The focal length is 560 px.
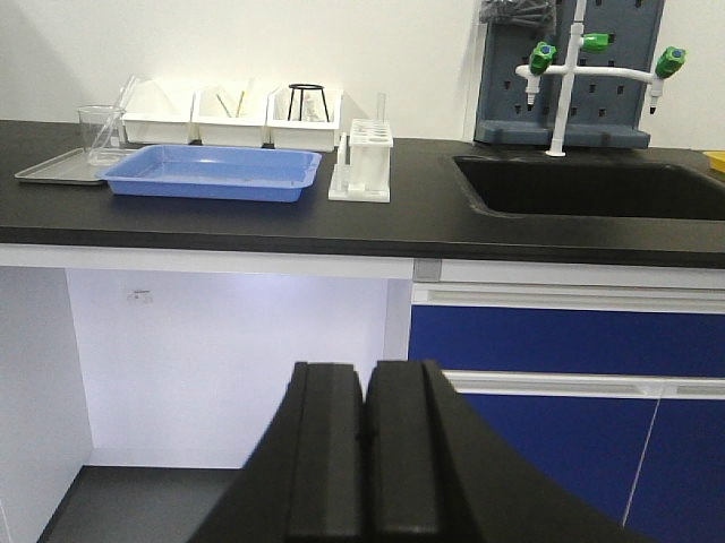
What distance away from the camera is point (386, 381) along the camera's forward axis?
10.5 centimetres

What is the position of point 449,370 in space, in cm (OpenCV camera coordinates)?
(13.4, 17.4, 83.3)

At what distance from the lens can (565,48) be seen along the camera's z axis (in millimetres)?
1316

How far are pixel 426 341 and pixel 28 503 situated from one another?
33.04 inches

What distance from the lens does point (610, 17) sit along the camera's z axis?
4.252ft

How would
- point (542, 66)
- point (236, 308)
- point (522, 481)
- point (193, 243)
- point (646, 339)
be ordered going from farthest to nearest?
point (236, 308) → point (542, 66) → point (646, 339) → point (193, 243) → point (522, 481)

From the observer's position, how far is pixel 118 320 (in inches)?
47.30

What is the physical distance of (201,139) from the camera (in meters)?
1.243

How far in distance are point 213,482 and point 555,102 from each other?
121.7 centimetres

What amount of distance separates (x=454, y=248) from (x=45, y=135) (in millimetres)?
1006

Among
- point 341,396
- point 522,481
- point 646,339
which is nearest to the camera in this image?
point 522,481

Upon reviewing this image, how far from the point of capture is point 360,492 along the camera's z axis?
0.079 metres

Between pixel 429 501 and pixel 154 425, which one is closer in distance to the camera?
pixel 429 501

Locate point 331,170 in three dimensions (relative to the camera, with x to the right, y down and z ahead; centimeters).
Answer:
(-5.5, -16.3, 107.8)

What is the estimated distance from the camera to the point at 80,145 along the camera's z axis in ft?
3.887

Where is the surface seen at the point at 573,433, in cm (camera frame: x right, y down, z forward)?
(33.6, 28.3, 87.9)

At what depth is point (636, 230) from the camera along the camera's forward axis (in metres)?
0.820

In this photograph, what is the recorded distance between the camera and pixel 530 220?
33.09 inches

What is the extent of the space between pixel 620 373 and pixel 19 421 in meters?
1.029

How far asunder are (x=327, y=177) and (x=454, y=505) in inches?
38.08

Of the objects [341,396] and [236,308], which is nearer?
[341,396]

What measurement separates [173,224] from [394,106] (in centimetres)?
80.1
